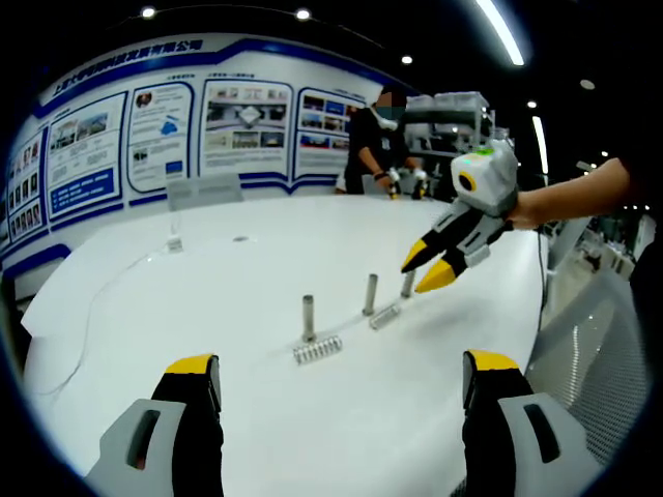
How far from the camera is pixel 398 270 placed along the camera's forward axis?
41.4 cm

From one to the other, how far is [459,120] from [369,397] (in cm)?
295.0

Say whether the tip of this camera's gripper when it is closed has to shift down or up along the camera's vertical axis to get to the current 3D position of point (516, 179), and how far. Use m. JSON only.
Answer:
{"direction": "up", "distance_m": 0.142}

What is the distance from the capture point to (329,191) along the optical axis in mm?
2645

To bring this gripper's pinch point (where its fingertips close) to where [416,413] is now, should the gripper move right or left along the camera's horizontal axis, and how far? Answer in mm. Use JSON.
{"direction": "right", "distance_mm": 67}

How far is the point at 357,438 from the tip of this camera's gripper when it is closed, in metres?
0.091

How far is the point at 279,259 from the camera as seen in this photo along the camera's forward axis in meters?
0.428

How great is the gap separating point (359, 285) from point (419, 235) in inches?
15.03

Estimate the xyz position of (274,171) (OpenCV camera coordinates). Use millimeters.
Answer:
(-678, -868, 2142)

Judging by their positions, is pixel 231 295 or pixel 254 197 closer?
pixel 231 295

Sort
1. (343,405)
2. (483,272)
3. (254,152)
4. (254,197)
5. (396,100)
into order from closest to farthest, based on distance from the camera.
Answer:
(343,405) < (483,272) < (396,100) < (254,152) < (254,197)

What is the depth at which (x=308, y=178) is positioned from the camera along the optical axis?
240.8cm

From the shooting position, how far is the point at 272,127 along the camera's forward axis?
193.4 centimetres

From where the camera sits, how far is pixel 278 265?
1.319ft

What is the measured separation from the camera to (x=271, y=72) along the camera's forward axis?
64.45 inches

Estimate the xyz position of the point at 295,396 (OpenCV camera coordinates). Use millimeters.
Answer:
(-38, 129, 166)

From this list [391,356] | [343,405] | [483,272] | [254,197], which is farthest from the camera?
[254,197]

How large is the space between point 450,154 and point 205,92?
2.521 metres

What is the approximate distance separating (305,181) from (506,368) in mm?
2533

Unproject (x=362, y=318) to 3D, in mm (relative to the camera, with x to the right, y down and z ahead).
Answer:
(32, 86, 280)

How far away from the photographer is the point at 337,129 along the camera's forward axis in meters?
2.347

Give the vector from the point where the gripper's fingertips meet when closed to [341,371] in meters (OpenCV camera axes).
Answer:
(0.000, 0.059, 0.082)

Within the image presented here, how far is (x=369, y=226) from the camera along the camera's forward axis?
70.0 cm

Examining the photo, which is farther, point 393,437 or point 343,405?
point 343,405

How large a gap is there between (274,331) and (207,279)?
0.596 feet

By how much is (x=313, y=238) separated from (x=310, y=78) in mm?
2369
